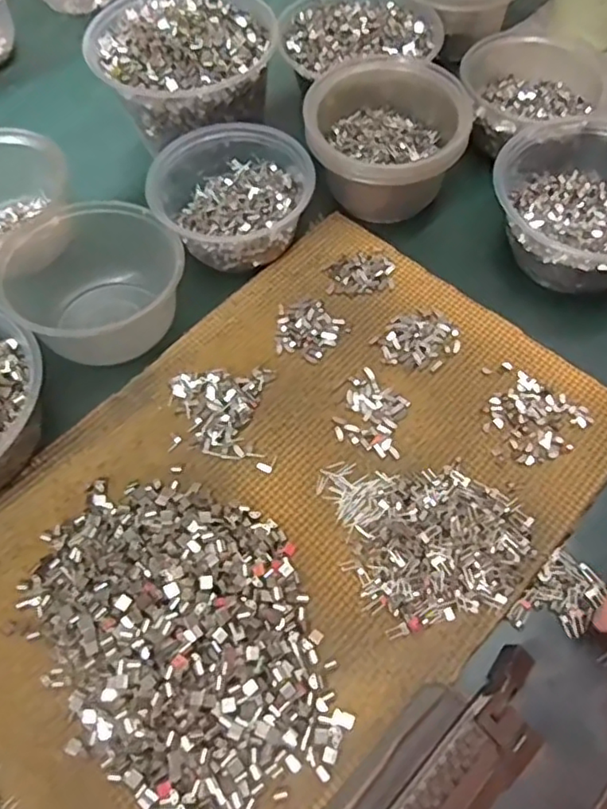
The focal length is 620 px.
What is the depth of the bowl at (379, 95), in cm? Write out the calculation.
Endpoints: (303, 121), (473, 121)
Actual size ≈ 12.8 cm
Size in the image = 473 − 303 = 170 px
Distance = focal length × actual size ÷ size in the image = 620 × 12.8 ÷ 170 = 46.7 cm
